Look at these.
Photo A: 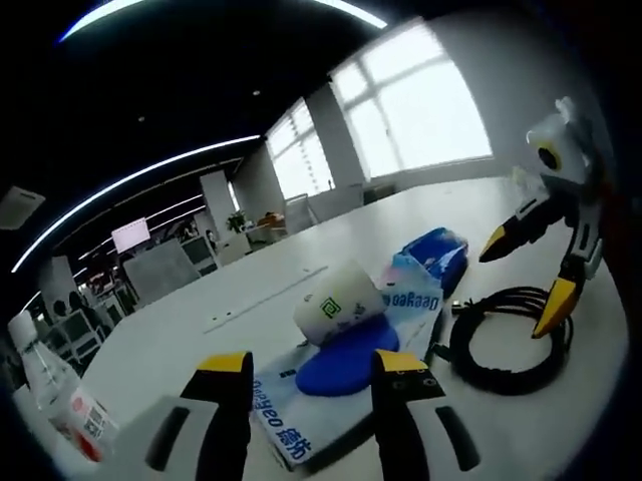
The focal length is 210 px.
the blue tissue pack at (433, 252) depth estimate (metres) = 0.28
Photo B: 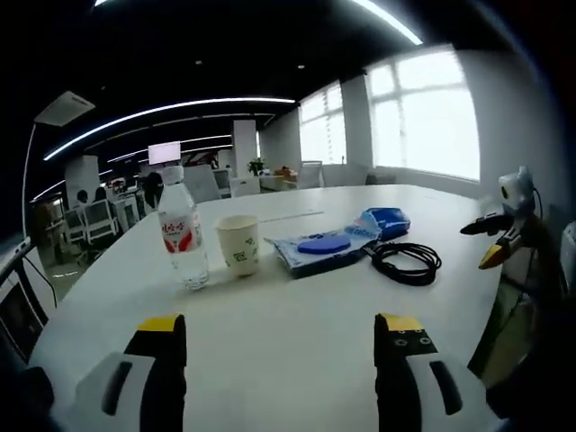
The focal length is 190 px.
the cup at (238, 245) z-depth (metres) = 0.26
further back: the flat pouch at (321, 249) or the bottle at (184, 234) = flat pouch
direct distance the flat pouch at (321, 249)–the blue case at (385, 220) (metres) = 0.22
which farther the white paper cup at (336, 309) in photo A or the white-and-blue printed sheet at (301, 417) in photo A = white paper cup
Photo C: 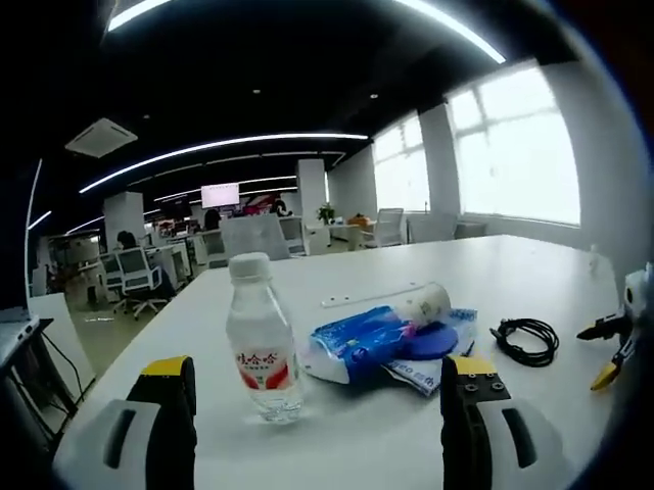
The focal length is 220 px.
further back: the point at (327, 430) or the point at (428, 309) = point at (428, 309)
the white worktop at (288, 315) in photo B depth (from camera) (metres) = 0.21
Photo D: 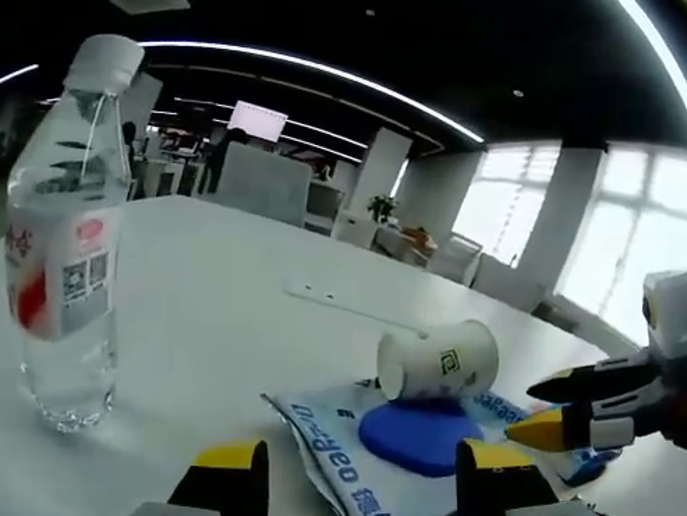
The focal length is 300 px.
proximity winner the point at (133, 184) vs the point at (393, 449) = point at (393, 449)
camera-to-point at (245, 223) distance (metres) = 0.73
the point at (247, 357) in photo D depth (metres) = 0.22
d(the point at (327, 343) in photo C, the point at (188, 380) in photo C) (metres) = 0.18
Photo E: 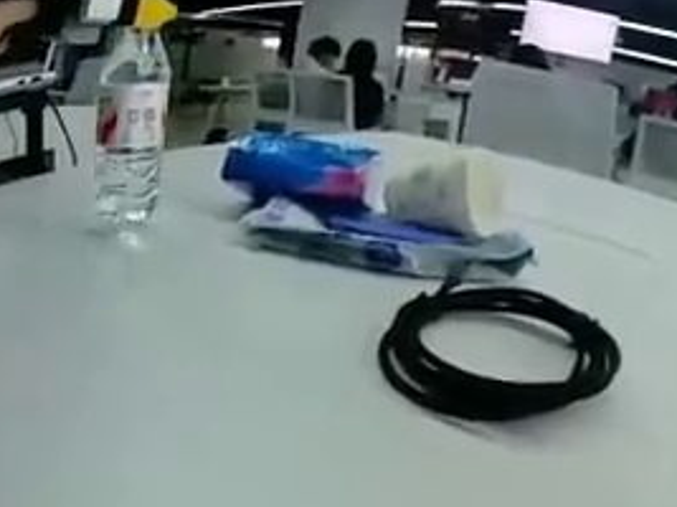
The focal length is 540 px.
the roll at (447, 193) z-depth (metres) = 0.42
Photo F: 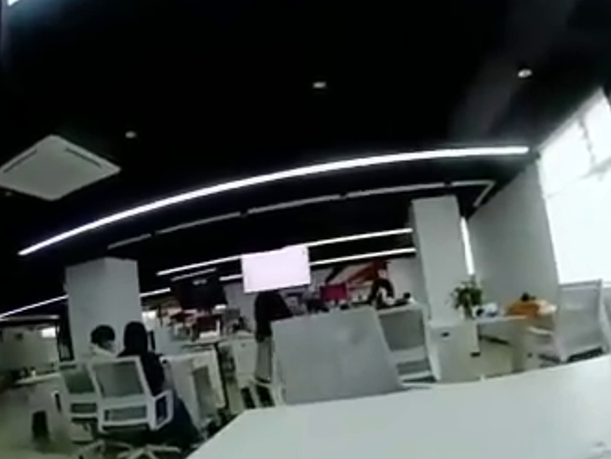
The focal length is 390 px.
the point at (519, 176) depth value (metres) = 5.13
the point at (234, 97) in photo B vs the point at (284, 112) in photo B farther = point at (284, 112) in photo B
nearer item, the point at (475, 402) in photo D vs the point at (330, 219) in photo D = point at (475, 402) in photo D
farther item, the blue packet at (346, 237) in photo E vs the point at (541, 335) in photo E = blue packet at (346, 237) in photo E
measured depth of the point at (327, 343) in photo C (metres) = 0.23
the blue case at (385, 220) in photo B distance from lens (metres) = 0.42
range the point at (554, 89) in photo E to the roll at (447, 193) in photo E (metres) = 1.35
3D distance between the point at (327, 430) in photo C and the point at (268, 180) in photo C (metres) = 6.20
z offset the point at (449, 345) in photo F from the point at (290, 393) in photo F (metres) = 1.66
